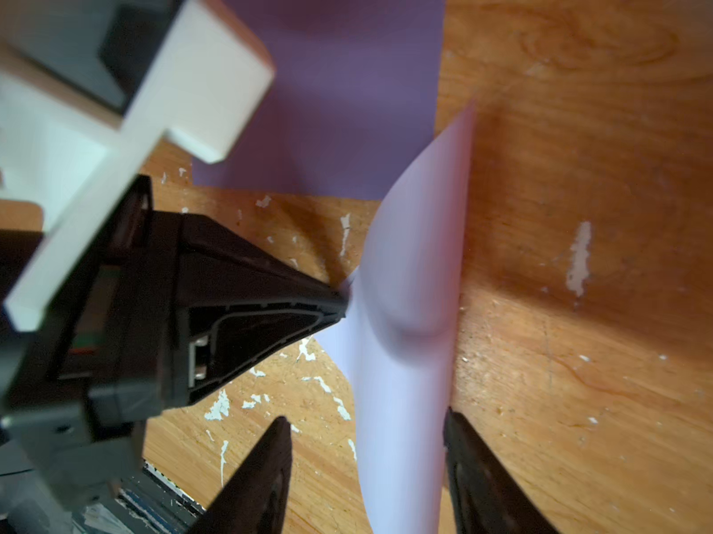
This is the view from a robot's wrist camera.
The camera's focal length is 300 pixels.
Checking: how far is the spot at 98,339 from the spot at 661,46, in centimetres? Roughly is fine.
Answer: 19
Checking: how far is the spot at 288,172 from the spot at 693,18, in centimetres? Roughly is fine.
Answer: 16
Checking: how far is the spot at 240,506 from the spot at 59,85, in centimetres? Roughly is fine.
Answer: 9
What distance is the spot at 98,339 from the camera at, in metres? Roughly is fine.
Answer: 0.09
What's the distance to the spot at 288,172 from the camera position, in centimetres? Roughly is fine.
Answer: 16
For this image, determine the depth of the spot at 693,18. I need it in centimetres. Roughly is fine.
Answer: 9
